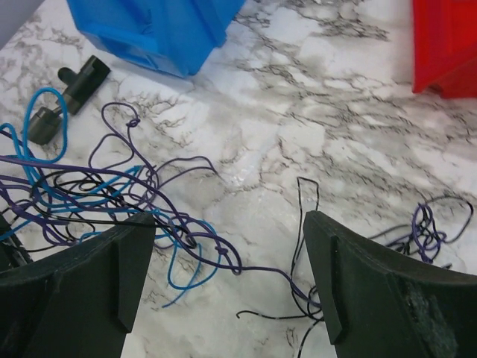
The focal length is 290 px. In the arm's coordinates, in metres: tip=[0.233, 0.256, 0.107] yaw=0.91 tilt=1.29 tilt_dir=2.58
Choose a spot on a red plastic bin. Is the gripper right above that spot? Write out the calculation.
Red plastic bin: pixel (444, 22)
Going straight down, the gripper lands at: (270, 250)
Error right in the image ≈ 0.143 m
Error up in the image ≈ 0.139 m
Image right, in the arm's axes = (cos(yaw), sin(yaw)) = (cos(0.91), sin(0.91)) = (0.614, 0.790)
Image up, in the arm's axes = (-sin(yaw), cos(yaw)) = (-0.790, 0.614)
Move = error right × image right + error up × image up = 0.143 × (0.614, 0.790) + 0.139 × (-0.790, 0.614) = (-0.022, 0.198) m
Target = tip + move = (0.233, 0.256) + (-0.022, 0.198) = (0.211, 0.454) m
Distance to move = √((-0.022)² + 0.198²) = 0.199 m
Lined up (within 0.02 m)? 0.199 ≥ 0.02, so no
